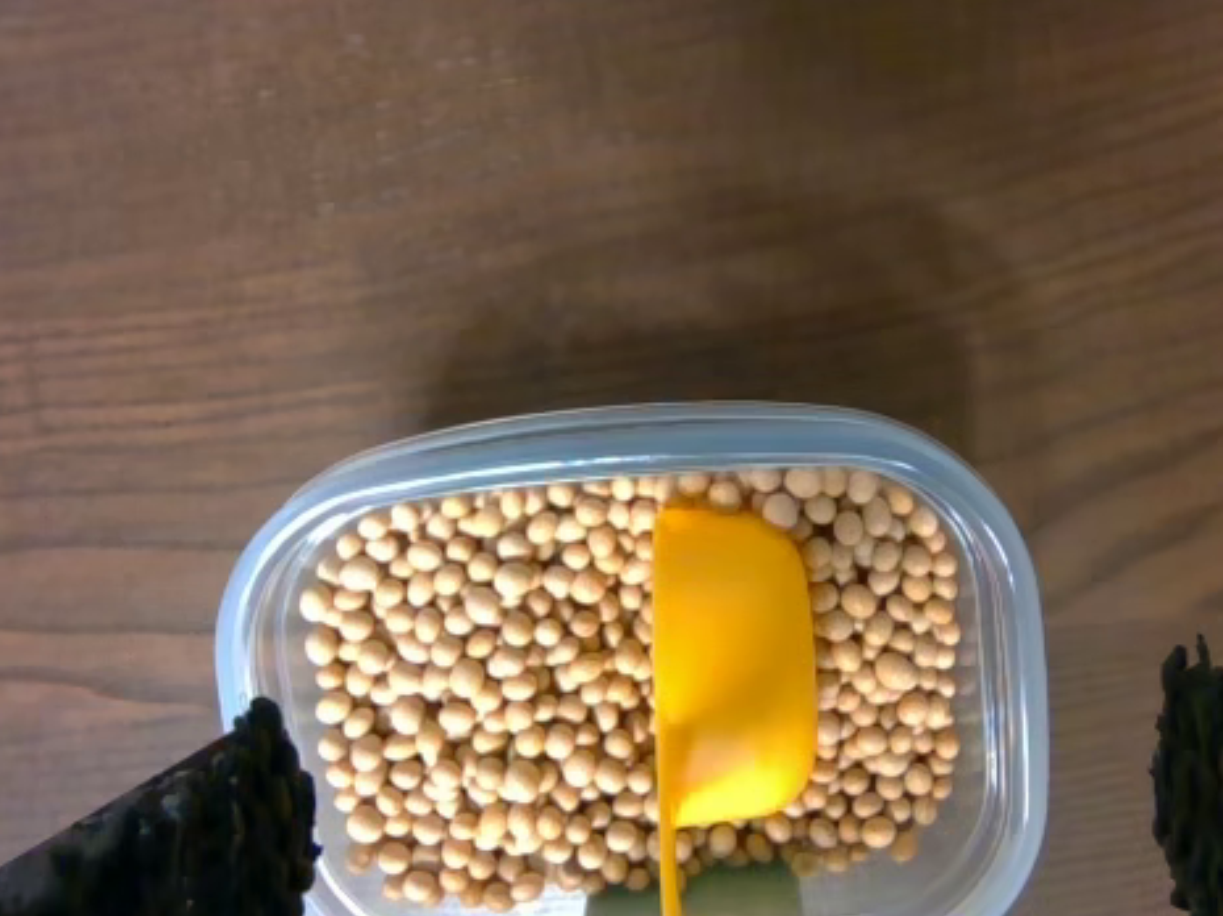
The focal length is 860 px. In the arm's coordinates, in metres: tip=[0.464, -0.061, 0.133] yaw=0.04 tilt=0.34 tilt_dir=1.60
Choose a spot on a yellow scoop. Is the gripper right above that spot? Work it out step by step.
Yellow scoop: at (735, 661)
Going straight down, the gripper lands at: (705, 612)
Error right in the image ≈ 0.006 m
Error up in the image ≈ -0.010 m
Image right, in the arm's axes = (cos(yaw), sin(yaw)) = (cos(0.04), sin(0.04)) = (0.999, 0.040)
Image up, in the arm's axes = (-sin(yaw), cos(yaw)) = (-0.040, 0.999)
Move = error right * image right + error up * image up = 0.006 * (0.999, 0.040) + (-0.010) * (-0.040, 0.999) = (0.006, -0.010) m
Goal = tip + move = (0.464, -0.061) + (0.006, -0.010) = (0.470, -0.071) m
Length of the move = sqrt(0.006^2 + (-0.010)^2) = 0.012 m
Lined up (within 0.02 m)? 0.012 < 0.02, so yes
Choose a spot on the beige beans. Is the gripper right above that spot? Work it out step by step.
Beige beans: at (503, 680)
Going straight down, the gripper lands at: (705, 612)
Error right in the image ≈ -0.043 m
Error up in the image ≈ -0.018 m
Image right, in the arm's axes = (cos(yaw), sin(yaw)) = (cos(0.04), sin(0.04)) = (0.999, 0.040)
Image up, in the arm's axes = (-sin(yaw), cos(yaw)) = (-0.040, 0.999)
Move = error right * image right + error up * image up = -0.043 * (0.999, 0.040) + (-0.018) * (-0.040, 0.999) = (-0.042, -0.020) m
Goal = tip + move = (0.464, -0.061) + (-0.042, -0.020) = (0.422, -0.081) m
Length of the move = sqrt((-0.042)^2 + (-0.020)^2) = 0.047 m
Lined up (within 0.02 m)? 0.047 >= 0.02, so no
